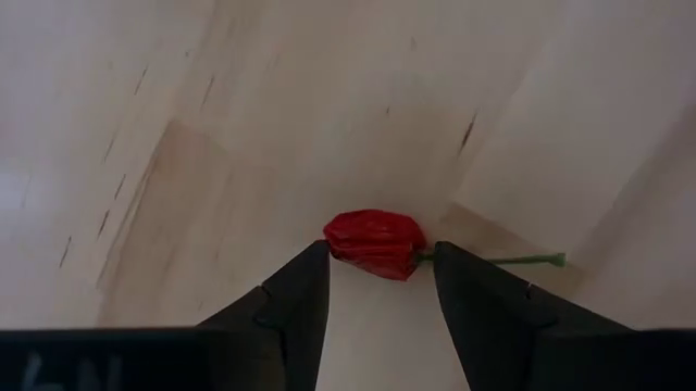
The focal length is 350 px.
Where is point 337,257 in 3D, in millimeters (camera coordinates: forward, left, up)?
(108, 4, -18)

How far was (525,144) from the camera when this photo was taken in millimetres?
99

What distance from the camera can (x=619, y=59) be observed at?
91 mm

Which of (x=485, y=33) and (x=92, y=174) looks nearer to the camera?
(x=485, y=33)

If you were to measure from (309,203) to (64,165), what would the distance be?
0.09 m

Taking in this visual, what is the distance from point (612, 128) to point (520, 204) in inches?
1.22

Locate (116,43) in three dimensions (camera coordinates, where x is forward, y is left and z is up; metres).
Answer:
(0.112, 0.075, 0.050)

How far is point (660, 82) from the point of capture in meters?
0.09

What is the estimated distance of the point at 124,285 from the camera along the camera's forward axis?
12.8 cm

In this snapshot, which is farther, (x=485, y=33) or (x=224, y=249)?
(x=224, y=249)

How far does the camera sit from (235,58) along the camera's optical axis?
107 millimetres

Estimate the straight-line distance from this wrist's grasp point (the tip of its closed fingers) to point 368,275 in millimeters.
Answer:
8

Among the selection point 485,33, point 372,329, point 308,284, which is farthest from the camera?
point 372,329

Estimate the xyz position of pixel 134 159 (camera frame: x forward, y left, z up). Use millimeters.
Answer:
(118, 73, 13)

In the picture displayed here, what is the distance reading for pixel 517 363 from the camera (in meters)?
0.06

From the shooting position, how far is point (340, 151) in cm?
10.7

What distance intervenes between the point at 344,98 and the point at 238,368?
0.08 metres

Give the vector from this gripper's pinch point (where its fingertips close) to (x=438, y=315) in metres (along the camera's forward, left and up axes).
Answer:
(0.002, -0.018, -0.018)

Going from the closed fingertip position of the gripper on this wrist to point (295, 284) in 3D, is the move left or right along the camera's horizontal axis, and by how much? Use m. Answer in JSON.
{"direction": "left", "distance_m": 0.022}

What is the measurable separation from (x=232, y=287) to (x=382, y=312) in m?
0.05

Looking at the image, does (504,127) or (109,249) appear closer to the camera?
(504,127)

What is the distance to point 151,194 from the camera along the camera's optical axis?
0.12 metres

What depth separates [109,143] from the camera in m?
0.12

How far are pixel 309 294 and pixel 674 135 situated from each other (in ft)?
0.34

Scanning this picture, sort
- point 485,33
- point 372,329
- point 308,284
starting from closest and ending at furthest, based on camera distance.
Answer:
point 308,284
point 485,33
point 372,329

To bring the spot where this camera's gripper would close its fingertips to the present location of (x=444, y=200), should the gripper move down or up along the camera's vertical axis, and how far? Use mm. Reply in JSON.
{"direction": "up", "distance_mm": 19}

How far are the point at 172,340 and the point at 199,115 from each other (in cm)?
9.3
